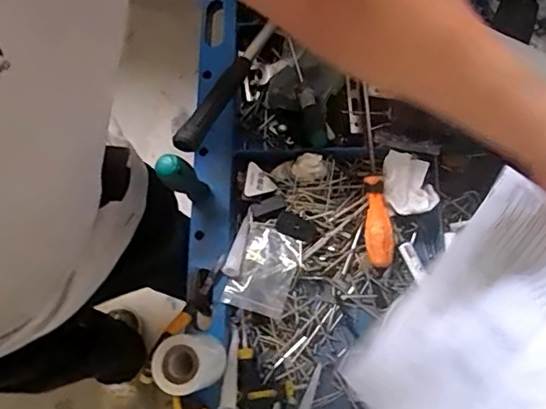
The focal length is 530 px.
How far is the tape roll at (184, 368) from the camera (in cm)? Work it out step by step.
Edge pixels: (150, 364), (226, 364)
Actual size ≈ 7.8 cm
Size in the image = 226 - 150 = 76 px
Depth = focal length × actual size / size in the image = 530 × 7.8 / 76 = 54.4 cm
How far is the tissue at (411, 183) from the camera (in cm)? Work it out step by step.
Edge pixels: (405, 152), (405, 216)
Actual size ≈ 7.5 cm
Size in the image = 216 - 152 = 64 px
Depth = focal length × actual size / size in the image = 530 × 7.5 / 64 = 62.1 cm
